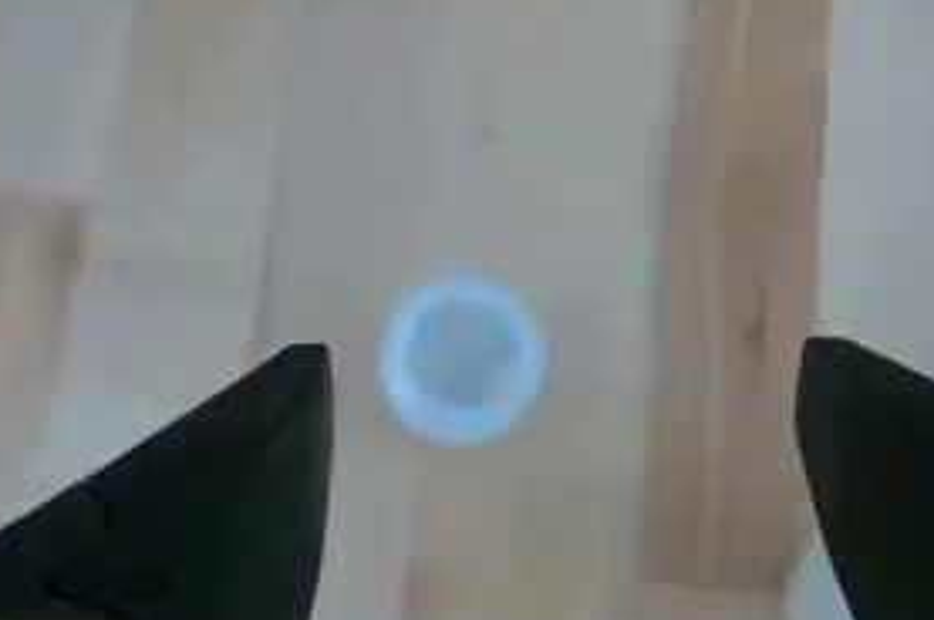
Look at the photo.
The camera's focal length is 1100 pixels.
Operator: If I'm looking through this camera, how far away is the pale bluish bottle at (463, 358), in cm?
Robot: It's about 20.2 cm away.
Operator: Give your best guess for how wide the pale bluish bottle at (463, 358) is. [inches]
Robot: It measures about 1.2 in.
